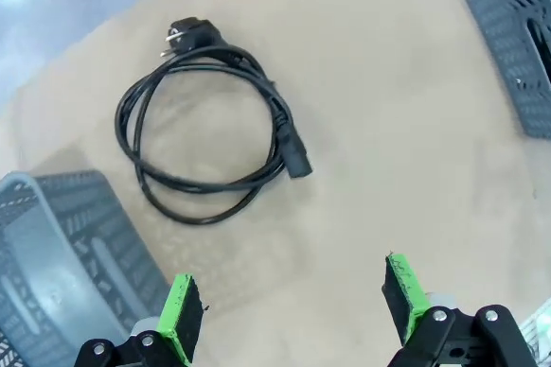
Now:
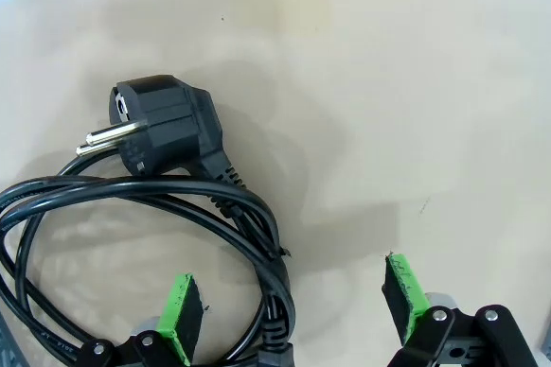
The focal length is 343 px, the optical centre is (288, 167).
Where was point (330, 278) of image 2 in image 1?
[304, 91]
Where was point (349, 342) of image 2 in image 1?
[338, 133]
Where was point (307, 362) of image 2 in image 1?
[319, 156]
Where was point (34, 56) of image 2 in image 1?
[121, 43]
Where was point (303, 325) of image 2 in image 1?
[303, 127]
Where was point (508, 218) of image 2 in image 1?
[402, 30]
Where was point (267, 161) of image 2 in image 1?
[245, 43]
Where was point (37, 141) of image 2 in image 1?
[134, 80]
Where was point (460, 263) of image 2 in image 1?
[383, 64]
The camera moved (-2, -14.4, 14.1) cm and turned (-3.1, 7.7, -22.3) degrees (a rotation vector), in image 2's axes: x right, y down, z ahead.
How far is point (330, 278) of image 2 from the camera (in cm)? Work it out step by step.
Match in image 1: (304, 91)
Lens distortion: small
With the camera's turn undone = (304, 91) rotated by (3.1, -7.7, 22.3) degrees = (290, 75)
Shift in y = 75 − 278 = -203 px
Pixels from centre = 75 − 167 = -92 px
Depth = (focal length × move down − pixels from centre × move ahead) / shift = (343 × (-14.4) − (-92) × 14.1) / (-203) = (-4939.2 − (-1297.2)) / (-203) = -3642 / (-203) = 17.9 cm
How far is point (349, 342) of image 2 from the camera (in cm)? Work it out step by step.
Match in image 1: (338, 133)
Lens distortion: too large to triangulate
Estimated depth ≈ 18.7 cm
